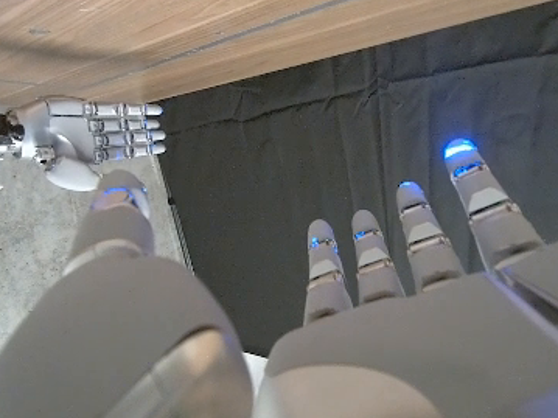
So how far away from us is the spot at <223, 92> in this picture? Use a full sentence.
From where the picture was taken, the spot at <223, 92> is about 101.5 cm away.
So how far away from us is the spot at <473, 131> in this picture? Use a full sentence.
From where the picture was taken, the spot at <473, 131> is about 71.7 cm away.
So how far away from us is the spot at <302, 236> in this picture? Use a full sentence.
From where the picture was taken, the spot at <302, 236> is about 101.5 cm away.
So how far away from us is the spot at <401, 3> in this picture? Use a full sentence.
From where the picture was taken, the spot at <401, 3> is about 49.3 cm away.
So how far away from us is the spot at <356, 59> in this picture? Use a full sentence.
From where the picture was taken, the spot at <356, 59> is about 79.3 cm away.
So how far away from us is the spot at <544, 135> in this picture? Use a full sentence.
From where the picture was taken, the spot at <544, 135> is about 65.6 cm away.
